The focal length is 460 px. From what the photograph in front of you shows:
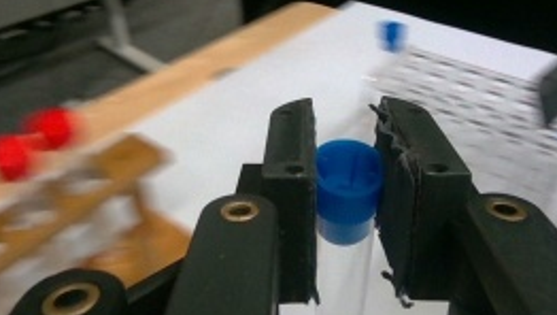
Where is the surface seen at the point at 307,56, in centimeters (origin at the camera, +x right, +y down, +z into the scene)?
(3.5, -12.1, 54.1)

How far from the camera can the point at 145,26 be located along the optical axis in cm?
203.4

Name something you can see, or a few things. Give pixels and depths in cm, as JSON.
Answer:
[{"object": "blue cap", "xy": [347, 177], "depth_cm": 9.6}]

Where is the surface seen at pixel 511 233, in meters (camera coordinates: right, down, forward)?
(0.033, 0.011, 0.064)

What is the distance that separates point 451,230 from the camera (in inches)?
2.96

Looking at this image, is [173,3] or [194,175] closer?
[194,175]

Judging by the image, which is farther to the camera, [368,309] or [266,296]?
[368,309]

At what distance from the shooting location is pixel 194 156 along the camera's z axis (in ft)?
1.331

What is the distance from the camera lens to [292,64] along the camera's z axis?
1.729 ft

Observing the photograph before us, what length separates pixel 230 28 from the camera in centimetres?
199.6

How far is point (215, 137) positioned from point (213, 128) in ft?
0.043

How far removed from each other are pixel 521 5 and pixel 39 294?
1095 mm

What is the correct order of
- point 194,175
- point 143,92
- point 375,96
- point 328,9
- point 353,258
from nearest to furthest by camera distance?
point 353,258, point 375,96, point 194,175, point 143,92, point 328,9

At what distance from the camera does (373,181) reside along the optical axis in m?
0.094

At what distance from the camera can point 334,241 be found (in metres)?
0.099

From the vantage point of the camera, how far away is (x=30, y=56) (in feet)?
6.021

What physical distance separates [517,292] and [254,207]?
0.037 metres

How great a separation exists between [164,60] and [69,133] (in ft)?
5.403
